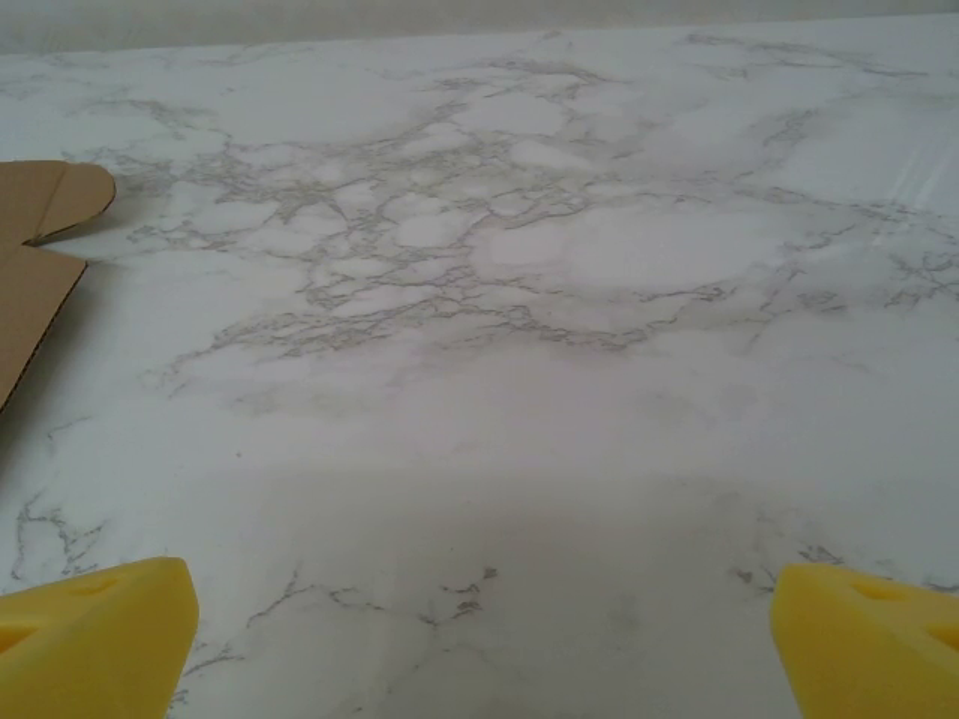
I'm aiming for the cardboard near (48, 195): left or right from here? Answer in a sentence.
Answer: Horizontally, the cardboard near (48, 195) is offset from the gripper to the left.
How much more must the gripper move forward for its fingers to be level with the marble near (484, 351)? Answer in a sentence.
Answer: Along where the gripper points, the separation between its tips and the marble near (484, 351) is 121 mm.
how much further does the gripper need to advance to be level with the cardboard near (48, 195)
Answer in a sentence.
Answer: The remaining forward travel before the fingers are even with the cardboard near (48, 195) is 201 mm.
